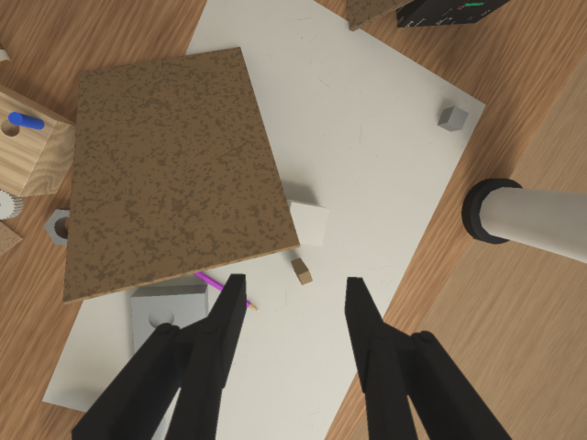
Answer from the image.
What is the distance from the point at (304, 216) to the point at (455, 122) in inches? 8.9 inches
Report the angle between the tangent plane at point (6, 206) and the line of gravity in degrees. 90 deg
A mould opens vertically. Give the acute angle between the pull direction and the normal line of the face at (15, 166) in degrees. 0 deg
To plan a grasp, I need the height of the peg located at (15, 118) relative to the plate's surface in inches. 1.2 inches
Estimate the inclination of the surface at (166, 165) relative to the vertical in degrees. 53 deg
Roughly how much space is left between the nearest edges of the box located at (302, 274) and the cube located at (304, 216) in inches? 1.0 inches
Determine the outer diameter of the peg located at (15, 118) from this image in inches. 0.4 inches
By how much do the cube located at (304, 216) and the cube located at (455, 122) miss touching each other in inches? 7.4 inches
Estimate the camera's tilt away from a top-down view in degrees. 12 deg
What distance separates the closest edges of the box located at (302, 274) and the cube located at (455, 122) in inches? 9.8 inches
